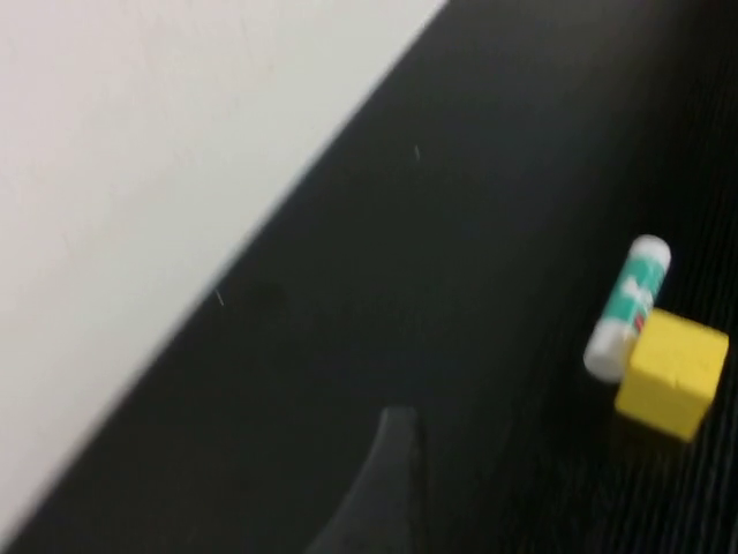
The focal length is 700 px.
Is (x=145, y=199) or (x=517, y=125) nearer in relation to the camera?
(x=145, y=199)

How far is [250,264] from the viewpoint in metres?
0.444

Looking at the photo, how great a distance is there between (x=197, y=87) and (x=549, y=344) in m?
0.230

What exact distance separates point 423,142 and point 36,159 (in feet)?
0.876

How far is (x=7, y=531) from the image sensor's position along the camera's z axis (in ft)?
1.200

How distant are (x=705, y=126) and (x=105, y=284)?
0.405 metres

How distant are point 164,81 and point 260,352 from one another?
155 mm

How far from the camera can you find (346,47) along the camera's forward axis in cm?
47.3

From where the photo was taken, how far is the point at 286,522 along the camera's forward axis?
1.092ft

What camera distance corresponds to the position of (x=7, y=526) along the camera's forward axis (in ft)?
1.202

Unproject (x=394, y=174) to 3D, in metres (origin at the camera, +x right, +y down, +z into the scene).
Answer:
(0.016, -0.075, 0.479)

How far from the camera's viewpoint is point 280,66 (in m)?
0.415

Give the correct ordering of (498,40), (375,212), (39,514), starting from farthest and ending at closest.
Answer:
(498,40) → (375,212) → (39,514)

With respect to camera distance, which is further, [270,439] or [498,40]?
[498,40]

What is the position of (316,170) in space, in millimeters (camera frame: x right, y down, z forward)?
(-38, -79, 482)

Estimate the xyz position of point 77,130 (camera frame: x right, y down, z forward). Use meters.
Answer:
(-0.135, -0.071, 0.326)

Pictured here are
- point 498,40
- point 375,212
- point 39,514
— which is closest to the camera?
point 39,514

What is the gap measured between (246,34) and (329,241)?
0.435ft

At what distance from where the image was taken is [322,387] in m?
0.382

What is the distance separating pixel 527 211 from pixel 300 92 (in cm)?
16.2

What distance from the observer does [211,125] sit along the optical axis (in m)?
0.384

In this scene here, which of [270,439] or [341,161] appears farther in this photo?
[341,161]

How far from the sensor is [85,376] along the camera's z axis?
37.9cm
